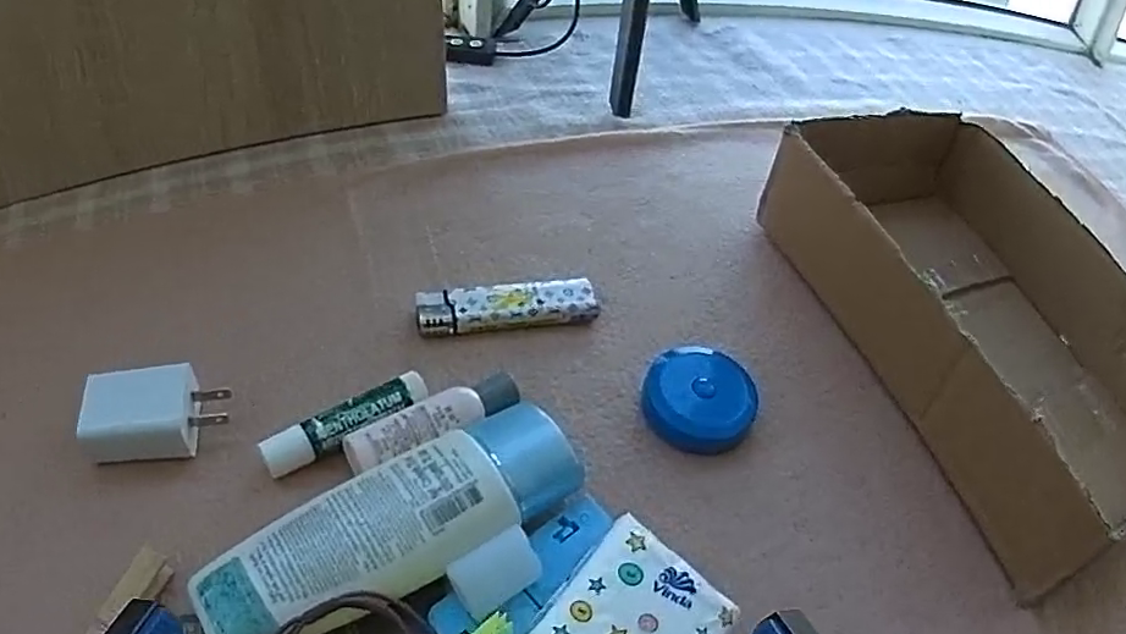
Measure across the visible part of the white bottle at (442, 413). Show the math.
Actual span ≈ 7.3 cm
Edges: (346, 455), (514, 383)
Span in the image = √((514 - 346)² + (455 - 383)²) = 183 px
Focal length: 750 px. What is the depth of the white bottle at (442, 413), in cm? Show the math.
Distance = focal length × actual span / span in the image = 750 × 7.3 / 183 = 29.9 cm
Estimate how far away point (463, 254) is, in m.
0.367
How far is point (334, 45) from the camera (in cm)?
40.1
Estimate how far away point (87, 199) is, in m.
0.400
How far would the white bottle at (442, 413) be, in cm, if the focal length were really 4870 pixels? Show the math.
Distance = focal length × actual span / span in the image = 4870 × 7.3 / 183 = 194.3 cm
